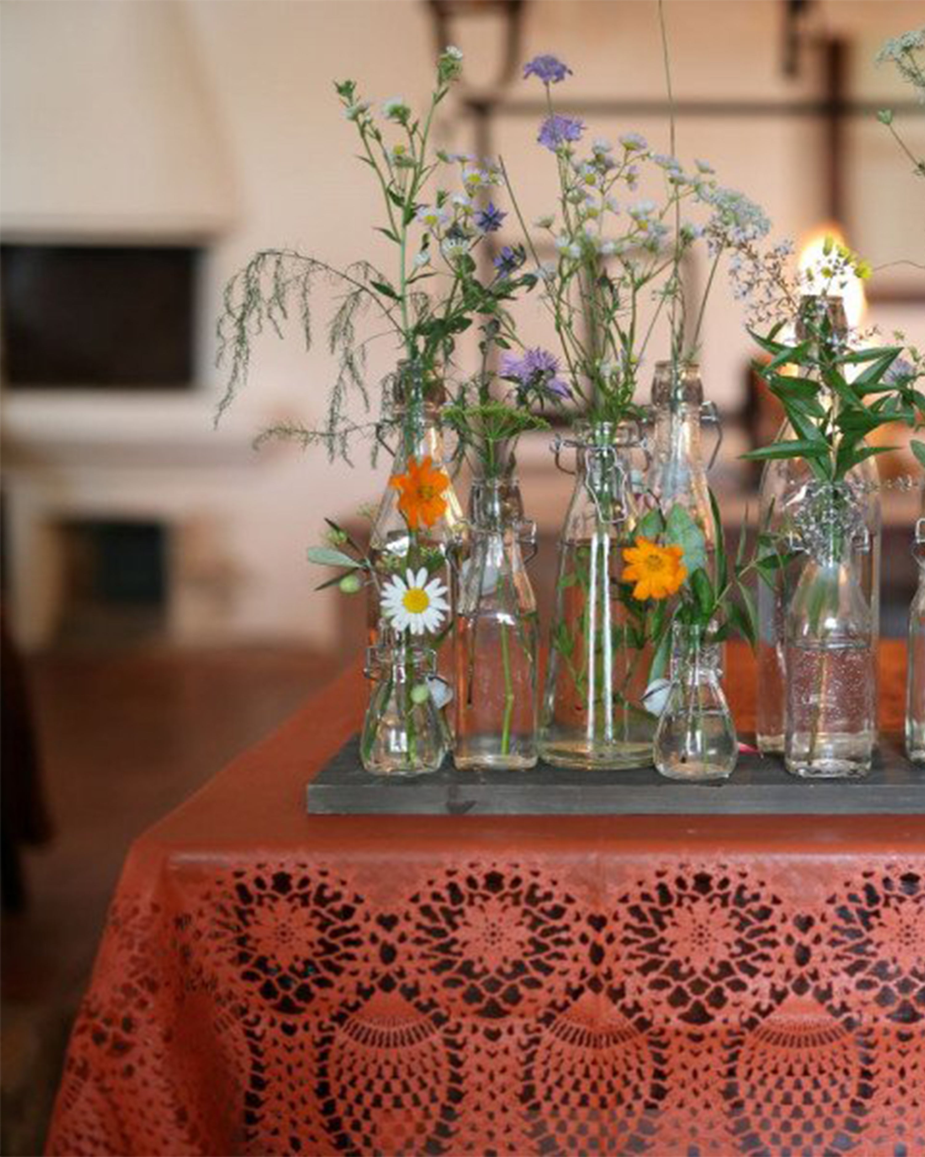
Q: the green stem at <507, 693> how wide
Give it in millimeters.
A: 5
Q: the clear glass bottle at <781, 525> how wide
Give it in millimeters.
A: 73
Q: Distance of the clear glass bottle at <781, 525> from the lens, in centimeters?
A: 165.4
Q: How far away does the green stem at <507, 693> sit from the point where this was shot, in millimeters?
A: 1625
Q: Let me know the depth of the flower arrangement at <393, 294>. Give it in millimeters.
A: 1603
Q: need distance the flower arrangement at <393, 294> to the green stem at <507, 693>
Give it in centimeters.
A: 24.0
